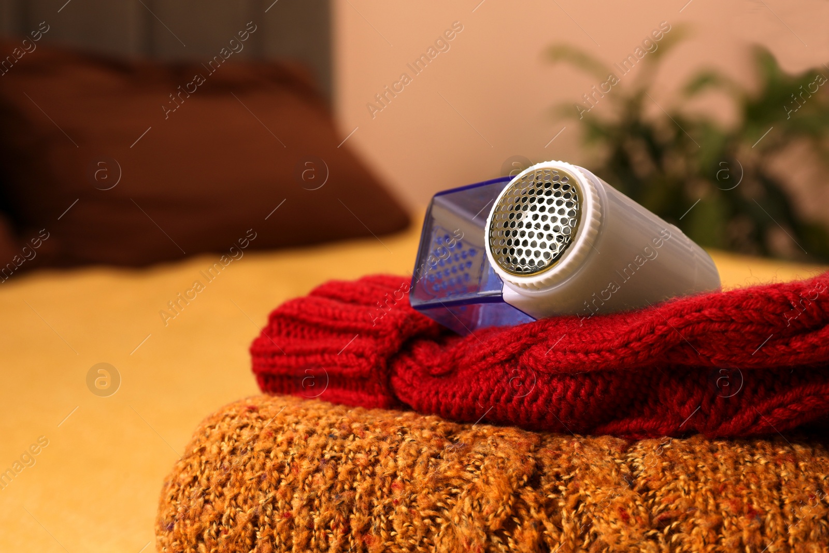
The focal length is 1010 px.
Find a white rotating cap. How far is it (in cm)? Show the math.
Pixel: (542, 225)
Endpoints: (509, 283), (577, 167)
Size in pixels = sqrt((577 - 509)^2 + (283 - 167)^2) = 134 px
Real size ≈ 5.3 cm
Depth = focal length * real size / size in pixels = 1010 * 5.3 / 134 = 39.9 cm
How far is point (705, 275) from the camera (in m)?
0.43
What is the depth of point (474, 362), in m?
0.42
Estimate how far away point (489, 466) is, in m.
0.38
